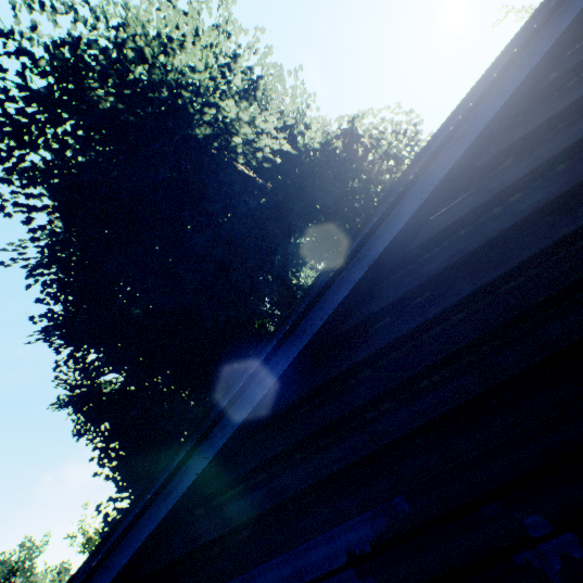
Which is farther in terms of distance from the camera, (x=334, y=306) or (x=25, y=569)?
(x=25, y=569)

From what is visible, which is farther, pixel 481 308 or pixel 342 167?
pixel 342 167

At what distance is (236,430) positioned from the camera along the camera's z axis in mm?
2255

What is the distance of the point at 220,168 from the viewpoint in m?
13.7

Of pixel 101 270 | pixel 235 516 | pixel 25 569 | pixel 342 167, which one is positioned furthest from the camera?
pixel 25 569

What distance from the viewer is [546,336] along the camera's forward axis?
2131 millimetres

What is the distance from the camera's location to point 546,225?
2.38 m

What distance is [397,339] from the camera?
2.52 meters

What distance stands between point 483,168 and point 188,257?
13.2 metres

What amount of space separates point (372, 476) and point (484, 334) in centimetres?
119

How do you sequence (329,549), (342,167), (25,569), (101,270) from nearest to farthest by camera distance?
1. (329,549)
2. (342,167)
3. (101,270)
4. (25,569)

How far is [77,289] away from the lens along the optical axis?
1625 centimetres

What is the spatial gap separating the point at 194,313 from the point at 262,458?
44.8 feet

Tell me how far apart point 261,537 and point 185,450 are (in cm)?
88

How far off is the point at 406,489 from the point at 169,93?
1040cm

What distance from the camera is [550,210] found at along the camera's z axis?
7.89ft

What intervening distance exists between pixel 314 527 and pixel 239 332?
45.5ft

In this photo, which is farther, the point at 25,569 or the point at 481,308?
the point at 25,569

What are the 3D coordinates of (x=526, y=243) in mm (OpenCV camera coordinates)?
(1596, -321, 2390)

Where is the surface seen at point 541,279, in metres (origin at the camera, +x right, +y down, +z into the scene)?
(1.62, -0.07, 2.27)

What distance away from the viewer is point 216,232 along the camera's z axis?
15.6 m

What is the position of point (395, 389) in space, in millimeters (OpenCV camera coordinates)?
(726, 685, 2394)

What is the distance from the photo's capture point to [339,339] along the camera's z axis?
2.72 metres
